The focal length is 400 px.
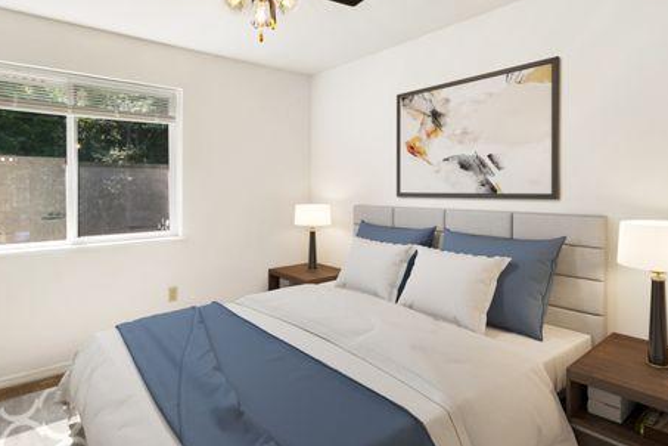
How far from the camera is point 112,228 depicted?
3.14m

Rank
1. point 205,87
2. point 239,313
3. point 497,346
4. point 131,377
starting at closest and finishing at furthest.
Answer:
point 131,377 → point 497,346 → point 239,313 → point 205,87

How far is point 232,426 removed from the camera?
1336 mm

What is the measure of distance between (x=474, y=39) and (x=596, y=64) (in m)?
0.80

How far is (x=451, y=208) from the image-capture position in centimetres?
297

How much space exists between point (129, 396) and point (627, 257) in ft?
7.14

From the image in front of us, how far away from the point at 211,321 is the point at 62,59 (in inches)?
84.2

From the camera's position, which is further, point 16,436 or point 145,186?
point 145,186

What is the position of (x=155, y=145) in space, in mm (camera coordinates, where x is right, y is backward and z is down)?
(-1525, -3306, -661)

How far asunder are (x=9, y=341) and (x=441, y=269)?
285 centimetres

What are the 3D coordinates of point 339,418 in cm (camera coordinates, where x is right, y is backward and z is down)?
(1, -139, 65)

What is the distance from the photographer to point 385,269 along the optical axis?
2.71m

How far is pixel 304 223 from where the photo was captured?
12.1ft

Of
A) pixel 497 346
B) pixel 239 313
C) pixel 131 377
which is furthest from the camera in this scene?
pixel 239 313

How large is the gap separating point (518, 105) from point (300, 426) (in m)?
2.27

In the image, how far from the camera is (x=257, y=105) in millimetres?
3748

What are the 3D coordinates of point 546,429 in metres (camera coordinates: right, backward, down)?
(0.87, -1.78, 0.84)

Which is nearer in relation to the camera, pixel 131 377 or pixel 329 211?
pixel 131 377

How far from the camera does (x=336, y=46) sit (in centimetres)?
325

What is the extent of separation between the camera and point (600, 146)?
7.59ft

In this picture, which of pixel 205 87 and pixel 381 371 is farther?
pixel 205 87

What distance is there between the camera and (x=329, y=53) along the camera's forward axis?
3440 millimetres

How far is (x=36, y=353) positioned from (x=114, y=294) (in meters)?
0.60
